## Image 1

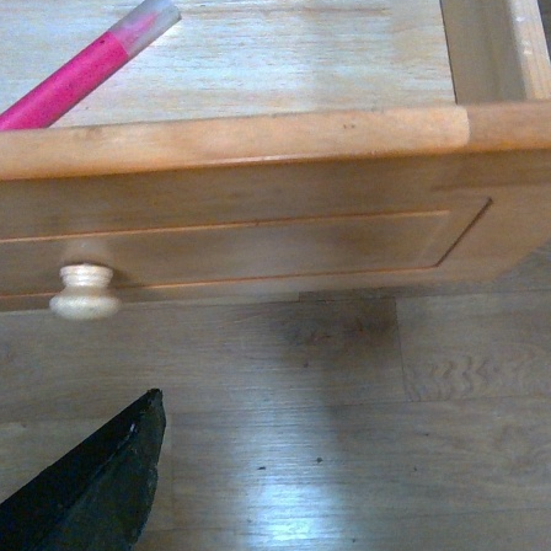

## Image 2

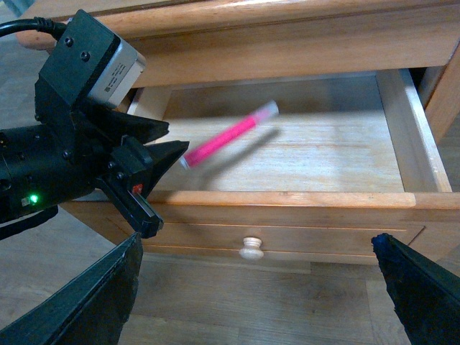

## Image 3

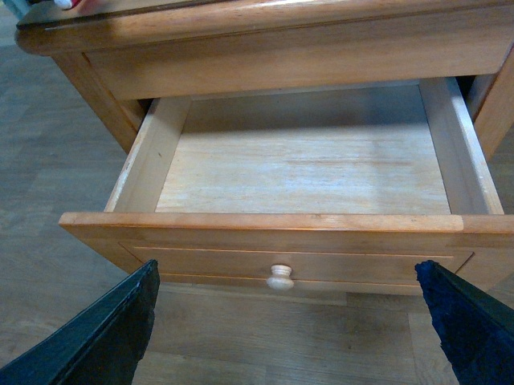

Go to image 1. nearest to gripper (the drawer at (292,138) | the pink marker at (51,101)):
The drawer.
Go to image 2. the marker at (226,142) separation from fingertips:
25.4 centimeters.
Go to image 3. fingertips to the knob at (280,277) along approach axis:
13.3 centimeters.
